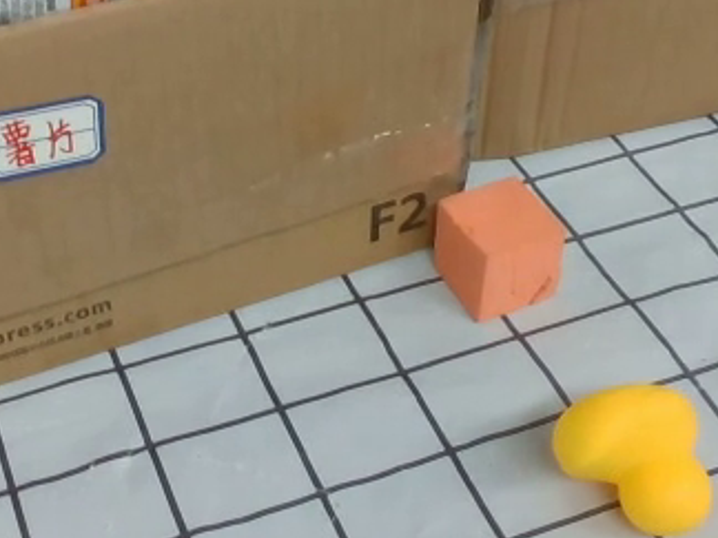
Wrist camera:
What's the camera's distance to pixel x=191, y=260, in cm? Use a full sentence.
Answer: Pixel x=191, y=260 has a depth from the camera of 48.6 cm.
What's the camera's distance to pixel x=36, y=375, in cm? Use a full sentence.
Answer: Pixel x=36, y=375 has a depth from the camera of 48.6 cm.
What's the camera's distance to pixel x=712, y=304, in cm? Use a full sentence.
Answer: Pixel x=712, y=304 has a depth from the camera of 52.8 cm.
